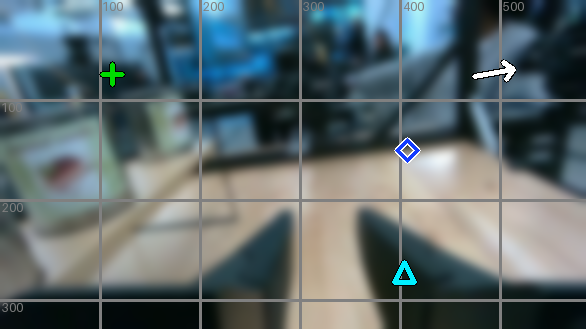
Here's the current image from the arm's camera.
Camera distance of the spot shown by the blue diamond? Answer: 719 mm
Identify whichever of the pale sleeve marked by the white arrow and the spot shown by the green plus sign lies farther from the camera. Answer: the spot shown by the green plus sign
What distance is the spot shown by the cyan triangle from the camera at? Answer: 70 mm
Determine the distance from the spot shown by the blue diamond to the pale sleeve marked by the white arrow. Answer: 383 mm
